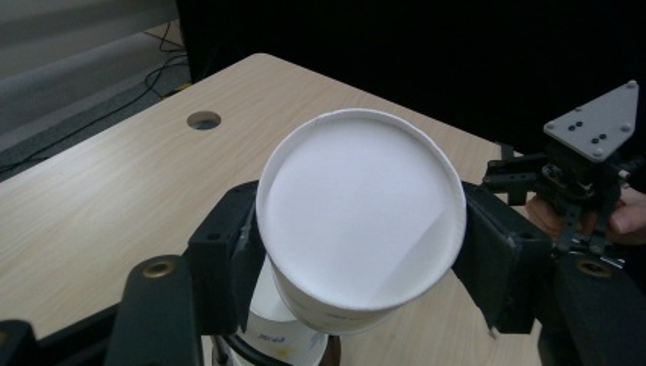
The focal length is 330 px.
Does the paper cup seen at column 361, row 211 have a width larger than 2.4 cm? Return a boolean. True
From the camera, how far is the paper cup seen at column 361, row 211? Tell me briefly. It's 8.2 cm away.
